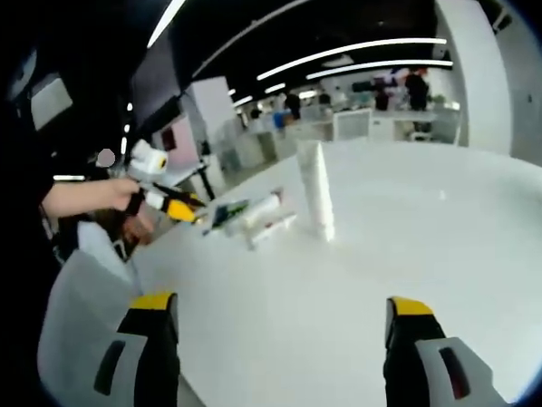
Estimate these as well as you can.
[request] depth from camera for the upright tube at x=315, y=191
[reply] approx. 0.314 meters
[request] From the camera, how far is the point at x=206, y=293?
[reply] approx. 0.309 meters
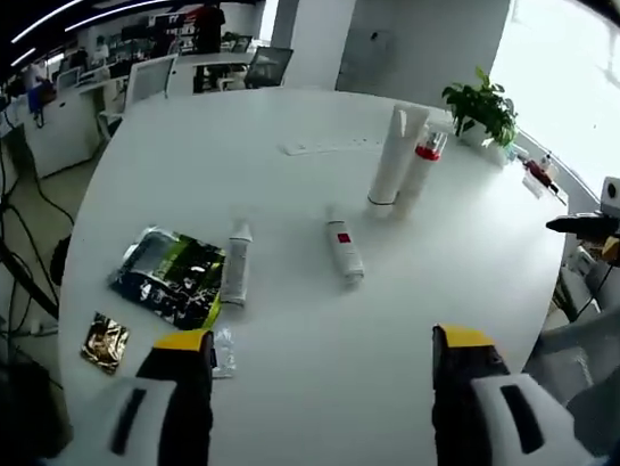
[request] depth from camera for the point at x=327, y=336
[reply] approx. 0.236 meters
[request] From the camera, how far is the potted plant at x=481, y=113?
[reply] approx. 0.718 meters
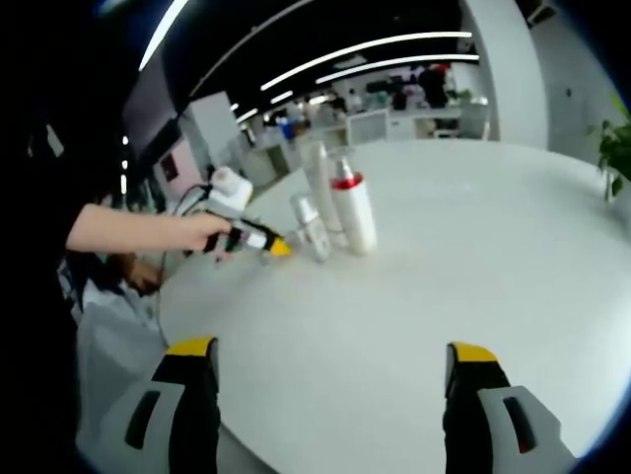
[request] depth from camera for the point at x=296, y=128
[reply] approx. 2.792 meters
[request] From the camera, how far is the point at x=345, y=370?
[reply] approx. 0.200 meters
